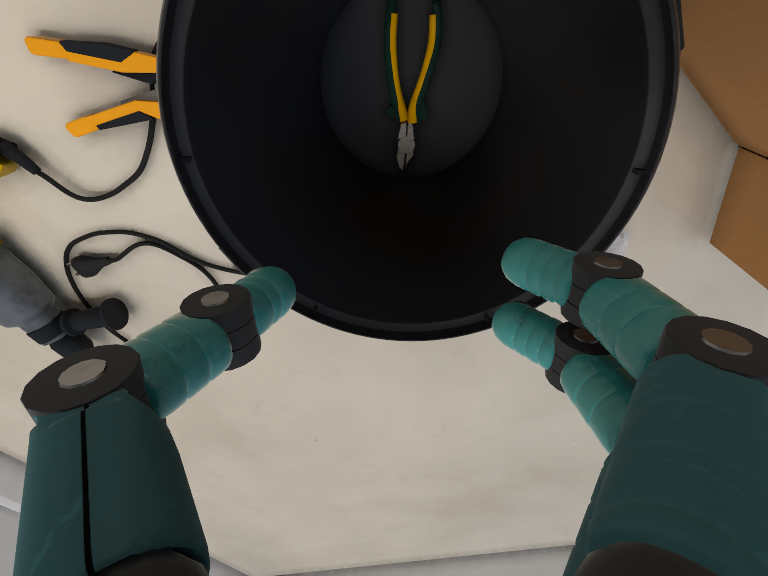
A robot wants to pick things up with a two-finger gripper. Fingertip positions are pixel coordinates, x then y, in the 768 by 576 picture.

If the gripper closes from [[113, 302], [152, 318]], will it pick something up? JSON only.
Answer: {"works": false, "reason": "finger_hits_object"}

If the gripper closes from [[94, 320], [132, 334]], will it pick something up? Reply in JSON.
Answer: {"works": false, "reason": "misses"}

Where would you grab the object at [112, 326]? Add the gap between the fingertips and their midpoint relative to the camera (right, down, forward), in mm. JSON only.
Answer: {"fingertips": [[96, 303], [135, 319]], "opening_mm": 63, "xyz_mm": [-456, 40, 634]}

